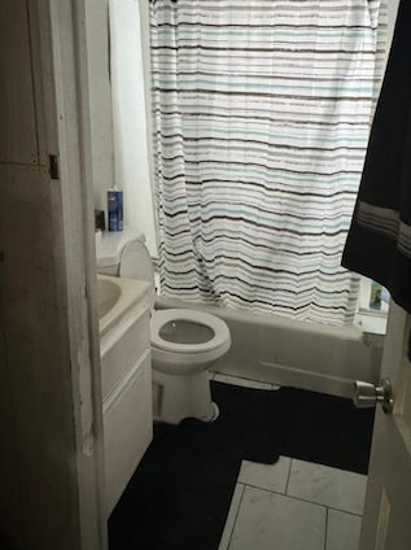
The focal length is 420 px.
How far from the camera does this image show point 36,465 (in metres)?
1.16

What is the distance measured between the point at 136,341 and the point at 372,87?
1.45 meters

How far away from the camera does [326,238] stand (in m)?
2.03

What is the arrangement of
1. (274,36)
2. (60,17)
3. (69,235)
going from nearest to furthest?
(60,17) → (69,235) → (274,36)

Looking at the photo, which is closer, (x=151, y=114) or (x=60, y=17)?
(x=60, y=17)

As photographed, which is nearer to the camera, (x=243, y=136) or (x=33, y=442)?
(x=33, y=442)

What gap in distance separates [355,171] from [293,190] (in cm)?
30

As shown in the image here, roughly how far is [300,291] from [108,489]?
119 centimetres

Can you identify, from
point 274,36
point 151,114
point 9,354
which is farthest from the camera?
point 151,114

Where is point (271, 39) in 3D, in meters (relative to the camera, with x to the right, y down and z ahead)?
(0.30, -1.07, 1.72)

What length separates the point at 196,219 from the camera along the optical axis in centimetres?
220

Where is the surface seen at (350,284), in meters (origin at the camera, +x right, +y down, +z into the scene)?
(0.73, 0.02, 2.13)

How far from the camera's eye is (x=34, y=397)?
3.53 feet

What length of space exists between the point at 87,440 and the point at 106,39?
1615mm

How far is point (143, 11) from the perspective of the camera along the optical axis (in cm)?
186

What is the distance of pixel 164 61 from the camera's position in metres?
1.89

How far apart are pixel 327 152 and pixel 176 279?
1072 mm

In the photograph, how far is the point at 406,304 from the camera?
0.62 m

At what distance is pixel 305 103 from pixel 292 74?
0.46 feet

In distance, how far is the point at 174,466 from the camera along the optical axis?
1.94m

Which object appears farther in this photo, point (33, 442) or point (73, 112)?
point (33, 442)

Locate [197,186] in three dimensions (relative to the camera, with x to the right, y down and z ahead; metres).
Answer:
(-0.04, -0.48, 2.10)

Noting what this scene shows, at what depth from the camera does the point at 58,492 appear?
3.83 feet
